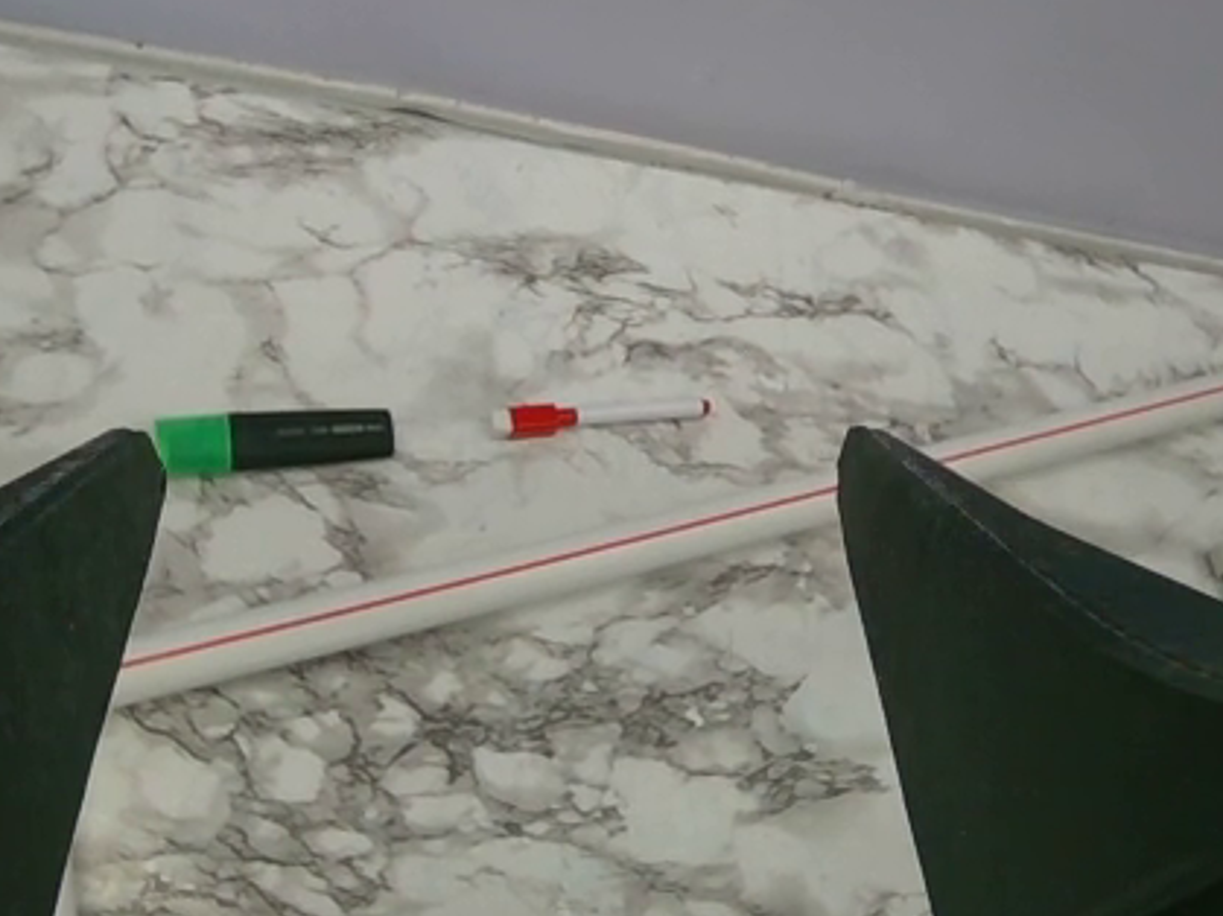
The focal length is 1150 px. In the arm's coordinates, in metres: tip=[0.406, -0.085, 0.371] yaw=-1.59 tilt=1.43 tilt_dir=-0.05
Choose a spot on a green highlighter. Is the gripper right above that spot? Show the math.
Green highlighter: at (199, 444)
Going straight down, the gripper lands at: (322, 830)
Offset right in the image ≈ -0.070 m
Offset up in the image ≈ 0.150 m
Image right, in the arm's axes = (cos(yaw), sin(yaw)) = (cos(-1.59), sin(-1.59)) = (-0.019, -1.000)
Image up, in the arm's axes = (-sin(yaw), cos(yaw)) = (1.000, -0.019)
Move = offset right · image right + offset up · image up = -0.070 · (-0.019, -1.000) + 0.150 · (1.000, -0.019) = (0.151, 0.067) m
Goal = tip + move = (0.406, -0.085) + (0.151, 0.067) = (0.557, -0.018) m
Distance to move = √(0.151² + 0.067²) = 0.165 m
Lined up (within 0.02 m)? 0.165 ≥ 0.02, so no
